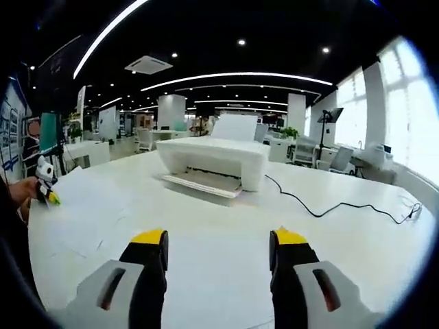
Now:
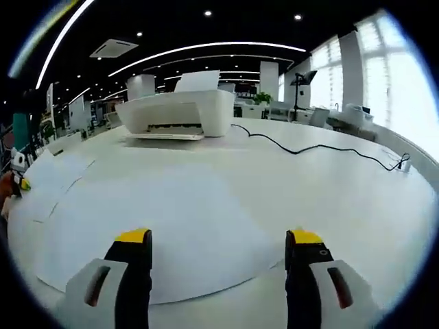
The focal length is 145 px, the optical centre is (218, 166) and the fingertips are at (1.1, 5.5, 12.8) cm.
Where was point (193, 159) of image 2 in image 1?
[231, 219]
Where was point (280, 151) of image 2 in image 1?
[307, 215]
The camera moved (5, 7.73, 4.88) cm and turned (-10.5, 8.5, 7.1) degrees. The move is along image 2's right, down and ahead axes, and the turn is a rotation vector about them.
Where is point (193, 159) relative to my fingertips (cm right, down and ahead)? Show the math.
Same point in image 1: (231, 219)
Lens distortion: too large to triangulate
Depth ≈ 29.0 cm
Right of the camera ≈ -5.2 cm
Down from the camera ≈ -1.5 cm
From the fingertips = (right, down, depth) − fingertips = (-5.2, -1.5, 29.0) − (1.1, 5.5, 12.8) = (-6.3, -7.0, 16.2) cm
Would closing now pinch that exact spot? no
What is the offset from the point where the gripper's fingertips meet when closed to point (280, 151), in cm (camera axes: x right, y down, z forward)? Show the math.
Same point in image 1: (307, 215)
Lens distortion: too large to triangulate
Depth ≈ 33.0 cm
Right of the camera ≈ 15.0 cm
Down from the camera ≈ -3.6 cm
From the fingertips = (right, down, depth) − fingertips = (15.0, -3.6, 33.0) − (1.1, 5.5, 12.8) = (13.9, -9.1, 20.2) cm
Would closing now pinch that exact spot? no
